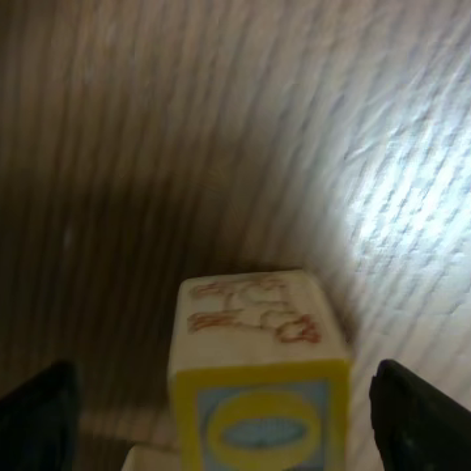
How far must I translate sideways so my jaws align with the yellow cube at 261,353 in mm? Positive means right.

+8

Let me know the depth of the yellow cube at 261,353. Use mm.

72

